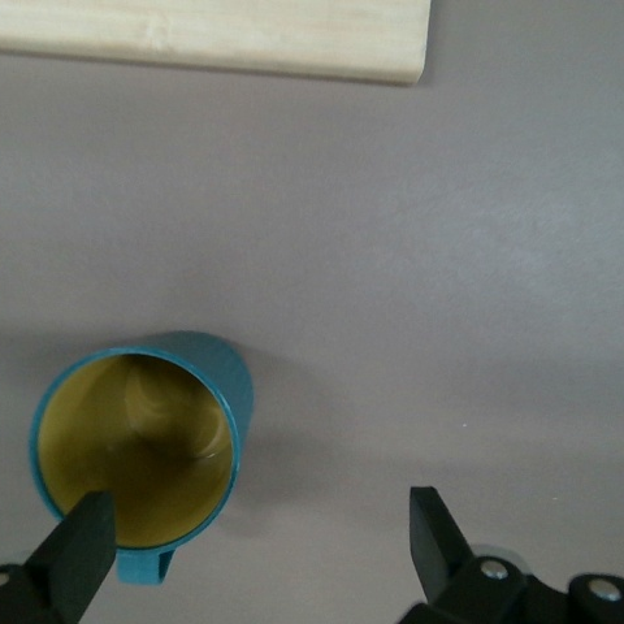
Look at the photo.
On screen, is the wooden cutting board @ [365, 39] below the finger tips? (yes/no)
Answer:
No.
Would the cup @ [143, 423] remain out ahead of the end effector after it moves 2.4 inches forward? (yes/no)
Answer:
Yes.
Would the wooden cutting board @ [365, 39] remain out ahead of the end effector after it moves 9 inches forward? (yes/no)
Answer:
No.
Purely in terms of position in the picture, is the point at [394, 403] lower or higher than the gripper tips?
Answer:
Higher.
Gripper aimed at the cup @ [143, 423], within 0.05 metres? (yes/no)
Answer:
No.
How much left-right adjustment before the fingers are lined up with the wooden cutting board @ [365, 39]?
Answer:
Right: 2 inches.
